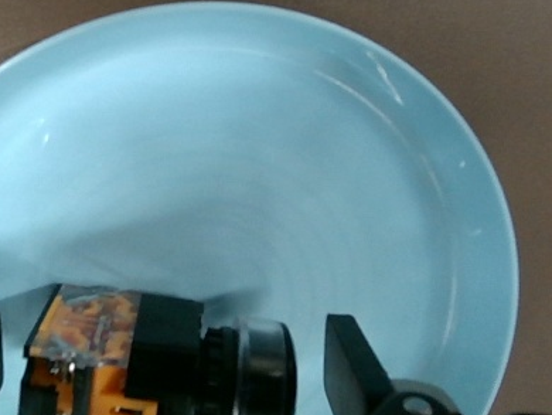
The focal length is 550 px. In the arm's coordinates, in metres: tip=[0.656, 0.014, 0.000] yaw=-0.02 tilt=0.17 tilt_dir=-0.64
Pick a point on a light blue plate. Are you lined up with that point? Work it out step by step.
Light blue plate: at (207, 131)
Spot straight below the gripper: (162, 344)
Error right in the picture ~ 0.015 m
Error up in the picture ~ 0.065 m
Picture right, in the arm's axes = (cos(yaw), sin(yaw)) = (cos(-0.02), sin(-0.02)) = (1.000, -0.020)
Picture up, in the arm's axes = (-sin(yaw), cos(yaw)) = (0.020, 1.000)
Move = error right * picture right + error up * picture up = 0.015 * (1.000, -0.020) + 0.065 * (0.020, 1.000) = (0.016, 0.065) m
Target = tip + move = (0.656, 0.014) + (0.016, 0.065) = (0.672, 0.079) m
Distance to move = sqrt(0.016**2 + 0.065**2) = 0.067 m
Lined up (within 0.02 m)? 0.067 >= 0.02, so no
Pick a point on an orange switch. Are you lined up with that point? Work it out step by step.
Orange switch: at (149, 371)
Spot straight below the gripper: (162, 344)
Error right in the picture ~ -0.005 m
Error up in the picture ~ 0.012 m (measured parallel to the ground, though from here the point appears below the landing spot)
Picture right, in the arm's axes = (cos(yaw), sin(yaw)) = (cos(-0.02), sin(-0.02)) = (1.000, -0.020)
Picture up, in the arm's axes = (-sin(yaw), cos(yaw)) = (0.020, 1.000)
Move = error right * picture right + error up * picture up = -0.005 * (1.000, -0.020) + 0.012 * (0.020, 1.000) = (-0.005, 0.012) m
Target = tip + move = (0.656, 0.014) + (-0.005, 0.012) = (0.651, 0.026) m
Distance to move = sqrt((-0.005)**2 + 0.012**2) = 0.013 m
Lined up (within 0.02 m)? 0.013 < 0.02, so yes
